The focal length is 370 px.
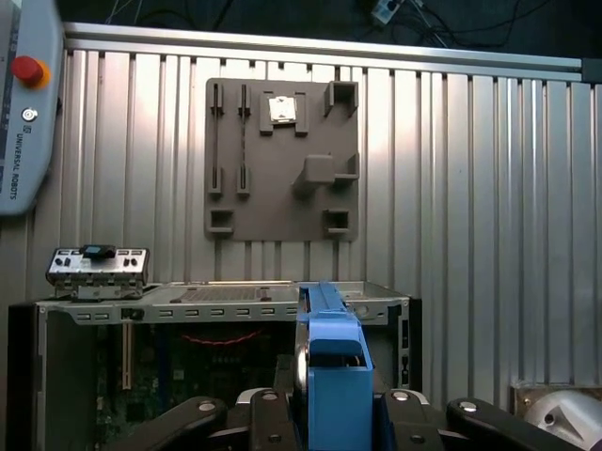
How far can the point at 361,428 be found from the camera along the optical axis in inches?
4.48

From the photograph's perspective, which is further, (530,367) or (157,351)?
(530,367)

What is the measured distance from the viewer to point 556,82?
0.56 meters

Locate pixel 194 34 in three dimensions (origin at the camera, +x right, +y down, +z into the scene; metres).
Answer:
(-0.147, -0.270, 0.507)

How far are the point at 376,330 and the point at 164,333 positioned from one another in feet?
0.90

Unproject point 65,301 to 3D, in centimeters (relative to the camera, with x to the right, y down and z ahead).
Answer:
(-21.8, 6.5, 34.1)

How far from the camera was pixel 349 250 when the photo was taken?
0.52m

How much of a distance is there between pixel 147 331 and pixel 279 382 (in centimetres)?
39.2

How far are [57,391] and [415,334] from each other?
13.58 inches

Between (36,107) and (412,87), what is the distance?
0.50m

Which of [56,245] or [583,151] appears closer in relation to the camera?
[56,245]

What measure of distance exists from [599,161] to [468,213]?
230mm

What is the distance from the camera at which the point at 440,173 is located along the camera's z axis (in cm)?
53.8

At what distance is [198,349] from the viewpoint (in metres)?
0.47

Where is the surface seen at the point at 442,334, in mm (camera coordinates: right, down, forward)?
(202, 149, 529)

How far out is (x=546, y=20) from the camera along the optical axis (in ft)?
4.90

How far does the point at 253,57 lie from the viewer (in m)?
0.51

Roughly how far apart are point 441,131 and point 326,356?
502mm

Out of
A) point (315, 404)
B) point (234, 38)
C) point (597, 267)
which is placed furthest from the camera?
point (597, 267)

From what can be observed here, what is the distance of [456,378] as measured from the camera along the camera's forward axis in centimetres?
52.9

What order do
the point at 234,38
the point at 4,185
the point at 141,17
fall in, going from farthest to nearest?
the point at 141,17, the point at 234,38, the point at 4,185

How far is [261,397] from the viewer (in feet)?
0.36
